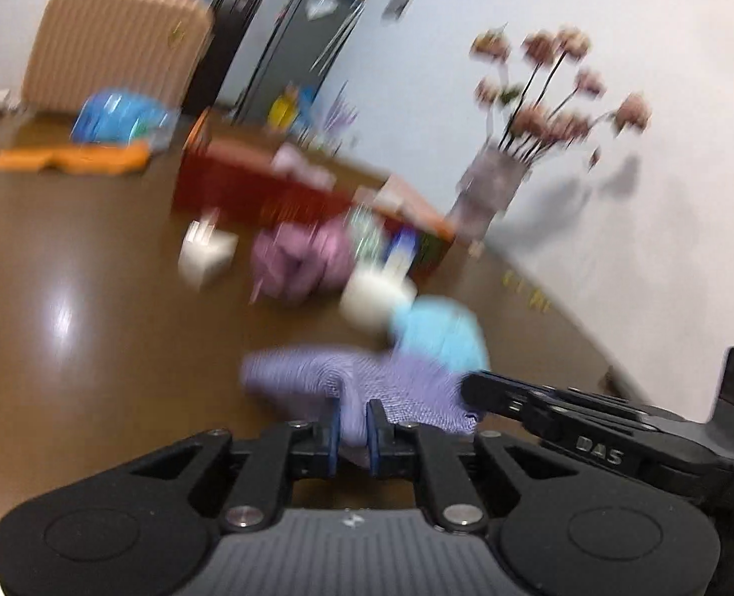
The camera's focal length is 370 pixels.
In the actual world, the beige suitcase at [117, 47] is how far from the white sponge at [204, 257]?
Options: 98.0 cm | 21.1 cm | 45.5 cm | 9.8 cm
45.5 cm
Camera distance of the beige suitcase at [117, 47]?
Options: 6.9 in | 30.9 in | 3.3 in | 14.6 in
14.6 in
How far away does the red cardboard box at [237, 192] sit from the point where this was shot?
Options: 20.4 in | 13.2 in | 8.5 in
13.2 in
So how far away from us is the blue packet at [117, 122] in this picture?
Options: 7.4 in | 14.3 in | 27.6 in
14.3 in
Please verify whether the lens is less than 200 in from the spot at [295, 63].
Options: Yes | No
Yes
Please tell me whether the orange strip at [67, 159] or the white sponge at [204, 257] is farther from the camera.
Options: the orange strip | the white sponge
the orange strip
